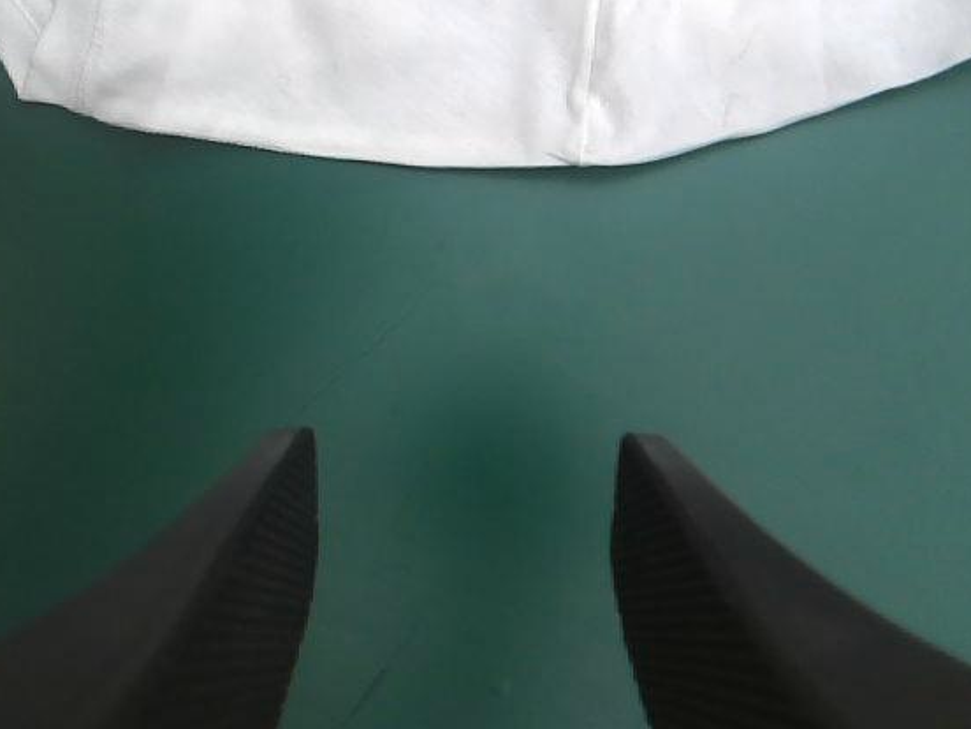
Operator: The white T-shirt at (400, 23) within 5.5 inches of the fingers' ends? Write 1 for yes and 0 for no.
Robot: 0
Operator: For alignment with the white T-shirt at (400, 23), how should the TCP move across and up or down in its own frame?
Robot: 0.8 inches left; 1.8 inches up
